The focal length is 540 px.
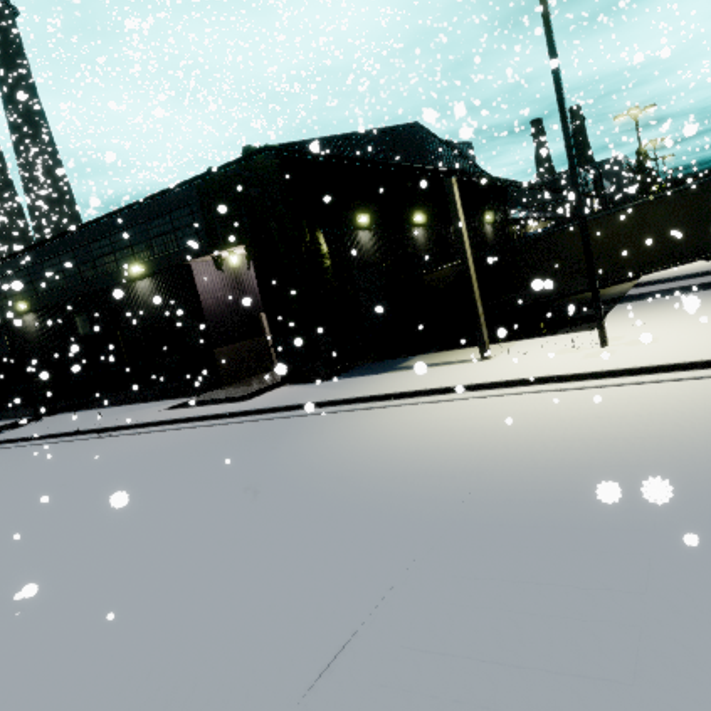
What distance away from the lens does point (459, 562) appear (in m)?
5.73

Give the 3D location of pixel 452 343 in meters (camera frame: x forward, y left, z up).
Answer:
(28.24, -5.29, 0.64)

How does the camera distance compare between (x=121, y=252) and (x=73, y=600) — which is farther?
(x=121, y=252)

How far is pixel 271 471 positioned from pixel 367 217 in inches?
554

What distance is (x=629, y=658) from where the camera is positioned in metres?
3.83

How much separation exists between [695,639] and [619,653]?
564 millimetres

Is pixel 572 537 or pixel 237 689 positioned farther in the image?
pixel 572 537

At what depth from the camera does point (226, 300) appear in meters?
22.2

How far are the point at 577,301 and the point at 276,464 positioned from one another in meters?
25.3

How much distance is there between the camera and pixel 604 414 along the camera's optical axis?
9096 millimetres

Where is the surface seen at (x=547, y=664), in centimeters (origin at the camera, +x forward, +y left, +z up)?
(400, -146, -234)

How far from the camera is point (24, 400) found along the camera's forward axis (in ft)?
98.9

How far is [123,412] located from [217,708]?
2001cm

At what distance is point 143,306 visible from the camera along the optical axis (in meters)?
23.1

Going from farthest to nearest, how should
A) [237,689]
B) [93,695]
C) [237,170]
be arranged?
[237,170] → [93,695] → [237,689]

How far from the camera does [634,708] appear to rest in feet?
11.2

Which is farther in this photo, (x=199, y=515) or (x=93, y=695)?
(x=199, y=515)

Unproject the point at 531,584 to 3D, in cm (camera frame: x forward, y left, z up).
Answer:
(500, -169, -216)

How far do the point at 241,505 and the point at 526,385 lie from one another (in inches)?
263

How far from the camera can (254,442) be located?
44.0ft

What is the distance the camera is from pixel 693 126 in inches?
267

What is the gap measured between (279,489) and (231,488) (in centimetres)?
128

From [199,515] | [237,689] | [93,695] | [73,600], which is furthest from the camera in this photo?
[199,515]
